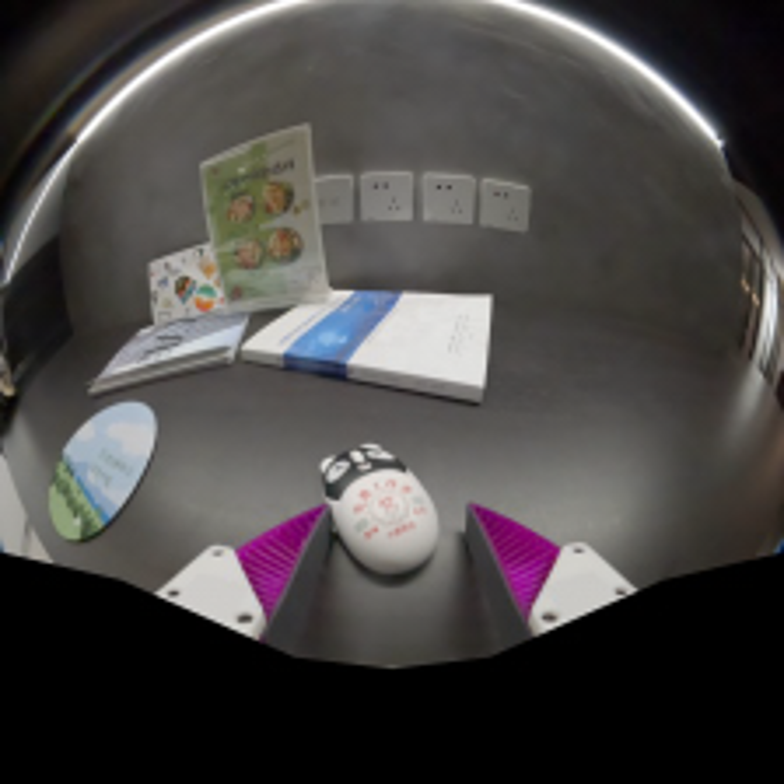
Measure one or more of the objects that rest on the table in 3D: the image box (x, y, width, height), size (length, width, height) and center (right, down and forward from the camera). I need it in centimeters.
1. white panda computer mouse: [322, 444, 116, 130], [7.8, 5.1, 4.8], [-0.9, 7.5, 17.2] cm

